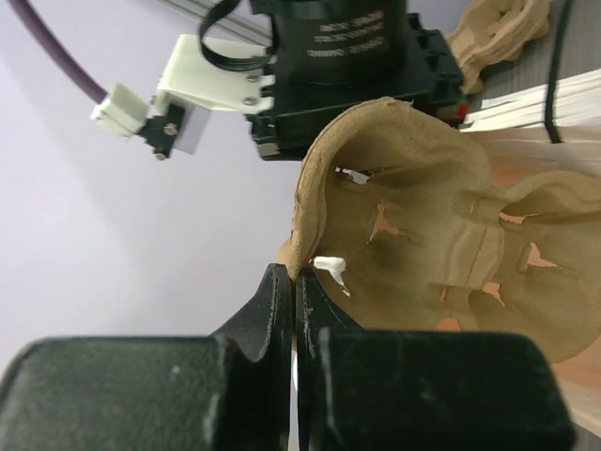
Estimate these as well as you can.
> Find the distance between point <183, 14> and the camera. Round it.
0.71 m
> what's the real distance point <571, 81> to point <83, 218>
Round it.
0.77 m
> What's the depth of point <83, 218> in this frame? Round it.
0.64 m
